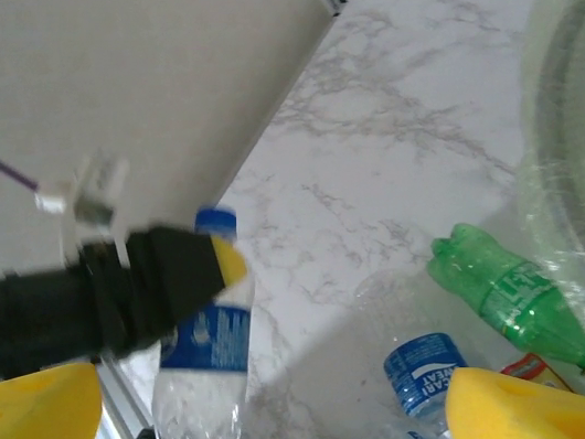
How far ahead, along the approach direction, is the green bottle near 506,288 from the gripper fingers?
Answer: 21.2 cm
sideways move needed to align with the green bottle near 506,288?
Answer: right 17.7 cm
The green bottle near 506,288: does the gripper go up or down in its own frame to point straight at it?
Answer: down
